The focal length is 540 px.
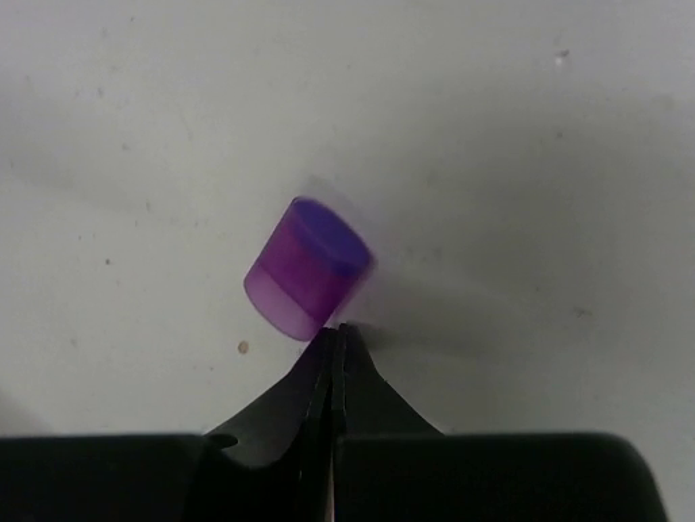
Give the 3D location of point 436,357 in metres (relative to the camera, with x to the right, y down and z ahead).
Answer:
(0.023, 0.025, 0.139)

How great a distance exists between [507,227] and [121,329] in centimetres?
16.2

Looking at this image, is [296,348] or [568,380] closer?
[568,380]

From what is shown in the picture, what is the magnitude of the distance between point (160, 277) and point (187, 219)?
0.096ft

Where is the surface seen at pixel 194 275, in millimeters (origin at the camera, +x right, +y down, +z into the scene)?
(-52, 5, 181)

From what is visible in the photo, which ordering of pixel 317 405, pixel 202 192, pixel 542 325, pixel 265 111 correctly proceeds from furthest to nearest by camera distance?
1. pixel 202 192
2. pixel 265 111
3. pixel 542 325
4. pixel 317 405

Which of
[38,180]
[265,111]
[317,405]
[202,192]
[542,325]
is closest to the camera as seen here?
[317,405]

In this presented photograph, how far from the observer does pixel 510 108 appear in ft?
0.368

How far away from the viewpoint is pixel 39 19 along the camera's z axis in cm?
18.8

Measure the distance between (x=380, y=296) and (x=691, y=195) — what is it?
0.075 metres

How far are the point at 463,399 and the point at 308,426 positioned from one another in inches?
2.71

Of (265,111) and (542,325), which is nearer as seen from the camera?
(542,325)

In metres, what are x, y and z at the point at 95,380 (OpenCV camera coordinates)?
(-0.112, 0.053, 0.237)

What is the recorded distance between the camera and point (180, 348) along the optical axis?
0.197 metres

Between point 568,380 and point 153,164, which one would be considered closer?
point 568,380

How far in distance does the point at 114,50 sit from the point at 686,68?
0.524 feet

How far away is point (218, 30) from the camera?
0.148 m

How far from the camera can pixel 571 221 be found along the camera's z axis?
11.2cm

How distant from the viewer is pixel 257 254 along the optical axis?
0.534 feet

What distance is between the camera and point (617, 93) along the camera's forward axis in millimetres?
101

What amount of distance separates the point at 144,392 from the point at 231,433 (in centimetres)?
15.8

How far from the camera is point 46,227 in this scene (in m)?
0.223

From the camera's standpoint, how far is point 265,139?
14.9 centimetres
